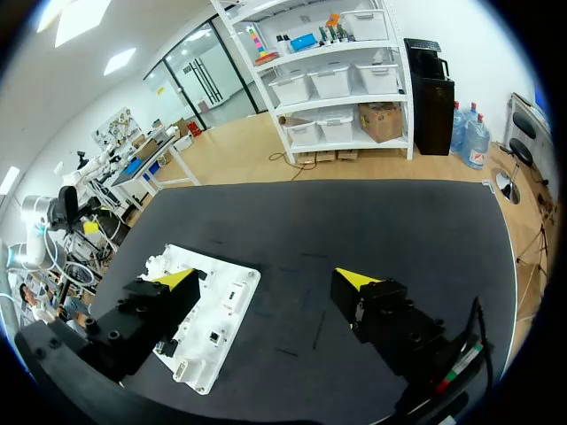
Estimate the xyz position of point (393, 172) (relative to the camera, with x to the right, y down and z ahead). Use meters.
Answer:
(0.898, -0.267, 1.182)

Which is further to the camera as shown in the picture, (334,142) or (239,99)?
(239,99)

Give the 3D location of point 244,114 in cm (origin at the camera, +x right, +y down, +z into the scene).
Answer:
(-52.7, -170.1, 310.1)

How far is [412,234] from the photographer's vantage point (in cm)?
23.7

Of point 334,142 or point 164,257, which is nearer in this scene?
point 164,257

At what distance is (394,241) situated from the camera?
24.6 centimetres

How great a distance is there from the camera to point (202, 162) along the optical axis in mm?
2564

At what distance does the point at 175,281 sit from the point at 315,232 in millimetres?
270

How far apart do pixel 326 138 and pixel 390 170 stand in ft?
1.914

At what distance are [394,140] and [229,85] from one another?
2779 mm

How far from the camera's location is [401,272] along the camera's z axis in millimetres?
211

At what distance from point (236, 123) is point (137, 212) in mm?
2404

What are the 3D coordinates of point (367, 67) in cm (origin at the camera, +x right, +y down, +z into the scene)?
(57.4, -86.3, 80.4)

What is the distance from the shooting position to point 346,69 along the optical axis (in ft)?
3.011

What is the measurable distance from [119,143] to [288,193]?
3.320m

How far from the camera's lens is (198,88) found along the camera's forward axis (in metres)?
2.729

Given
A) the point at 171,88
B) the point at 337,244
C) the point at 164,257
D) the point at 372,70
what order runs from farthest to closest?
the point at 171,88 > the point at 372,70 > the point at 164,257 > the point at 337,244

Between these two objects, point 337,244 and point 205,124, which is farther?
point 205,124

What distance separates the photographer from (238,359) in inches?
8.32

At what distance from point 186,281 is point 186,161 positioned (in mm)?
3319

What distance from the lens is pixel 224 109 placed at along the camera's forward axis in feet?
10.128

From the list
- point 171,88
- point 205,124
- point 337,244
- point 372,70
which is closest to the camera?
point 337,244

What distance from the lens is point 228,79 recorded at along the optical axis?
101.69 inches
